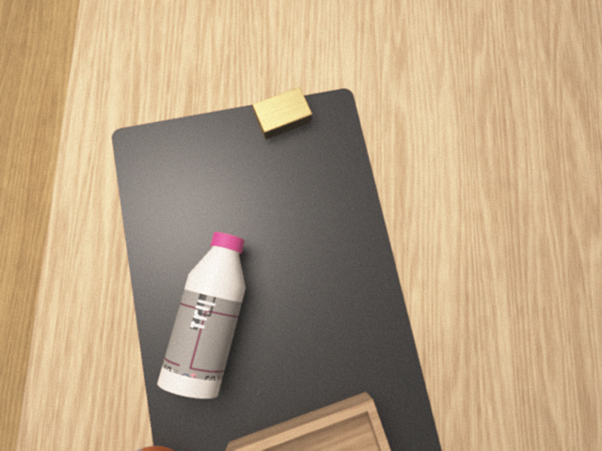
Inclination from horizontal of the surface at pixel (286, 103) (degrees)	0°
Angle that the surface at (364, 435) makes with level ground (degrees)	0°
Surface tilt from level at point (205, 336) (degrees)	16°
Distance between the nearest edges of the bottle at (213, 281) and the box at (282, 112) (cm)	11.3 centimetres
